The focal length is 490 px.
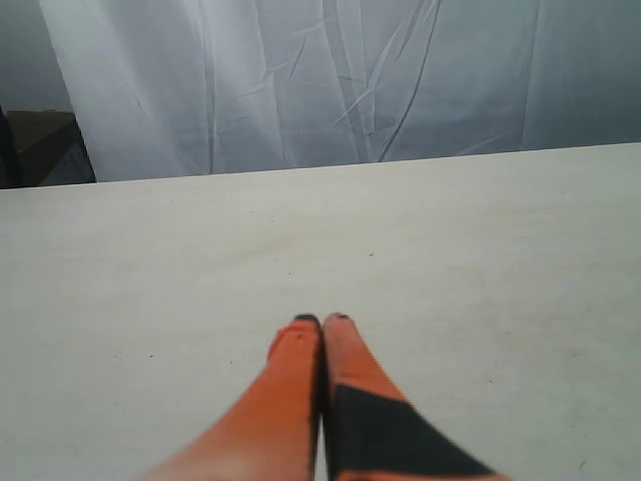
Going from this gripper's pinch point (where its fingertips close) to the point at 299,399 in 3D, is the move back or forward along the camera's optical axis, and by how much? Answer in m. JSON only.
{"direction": "back", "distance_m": 0.040}

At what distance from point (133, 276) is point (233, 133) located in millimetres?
373

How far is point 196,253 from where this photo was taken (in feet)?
1.723

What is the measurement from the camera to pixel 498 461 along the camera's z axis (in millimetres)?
301

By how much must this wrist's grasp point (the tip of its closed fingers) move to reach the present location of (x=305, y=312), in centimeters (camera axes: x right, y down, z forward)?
(-1.3, 5.0, 31.1)

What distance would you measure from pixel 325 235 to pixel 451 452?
473 mm

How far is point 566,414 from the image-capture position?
326mm

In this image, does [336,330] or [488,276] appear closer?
[336,330]

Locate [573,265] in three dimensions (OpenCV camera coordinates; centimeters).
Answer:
(23.9, 4.4, 46.8)

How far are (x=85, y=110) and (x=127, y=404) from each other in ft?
1.808

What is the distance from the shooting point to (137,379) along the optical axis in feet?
1.235

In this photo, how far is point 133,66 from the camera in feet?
2.421

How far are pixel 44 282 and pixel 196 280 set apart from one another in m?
0.155

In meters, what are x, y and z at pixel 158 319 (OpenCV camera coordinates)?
(-0.141, 0.088, 0.435)

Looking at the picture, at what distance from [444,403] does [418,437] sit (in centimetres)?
29.5

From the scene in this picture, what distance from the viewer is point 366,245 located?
51.9cm

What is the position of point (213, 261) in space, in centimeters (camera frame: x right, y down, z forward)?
(-10.9, 4.4, 51.0)

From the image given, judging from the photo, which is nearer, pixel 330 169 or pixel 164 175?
pixel 330 169

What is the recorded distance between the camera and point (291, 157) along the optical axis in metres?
0.842

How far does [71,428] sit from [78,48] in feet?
1.878

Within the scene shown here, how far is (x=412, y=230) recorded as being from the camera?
1.764 ft

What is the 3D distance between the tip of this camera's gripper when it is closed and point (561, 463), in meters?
0.255

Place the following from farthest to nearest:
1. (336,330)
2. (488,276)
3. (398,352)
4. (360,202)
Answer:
(360,202), (488,276), (398,352), (336,330)

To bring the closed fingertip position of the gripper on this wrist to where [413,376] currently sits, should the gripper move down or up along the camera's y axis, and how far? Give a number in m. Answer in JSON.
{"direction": "down", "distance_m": 0.083}

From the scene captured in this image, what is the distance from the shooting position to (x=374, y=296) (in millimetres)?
444

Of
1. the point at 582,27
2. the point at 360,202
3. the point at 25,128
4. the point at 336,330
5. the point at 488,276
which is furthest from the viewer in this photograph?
the point at 25,128

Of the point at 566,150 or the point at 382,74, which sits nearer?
the point at 566,150
